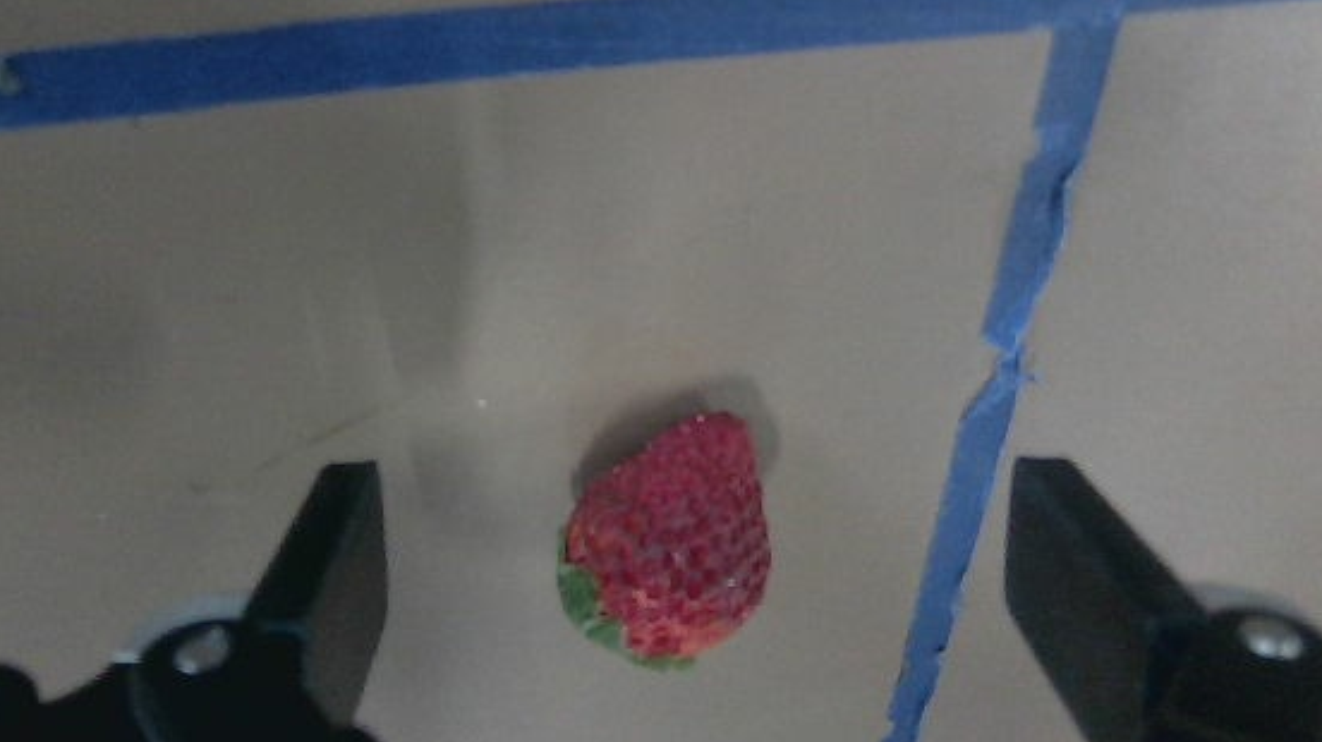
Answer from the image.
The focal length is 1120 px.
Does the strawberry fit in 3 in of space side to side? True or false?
true
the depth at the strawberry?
6.4 in
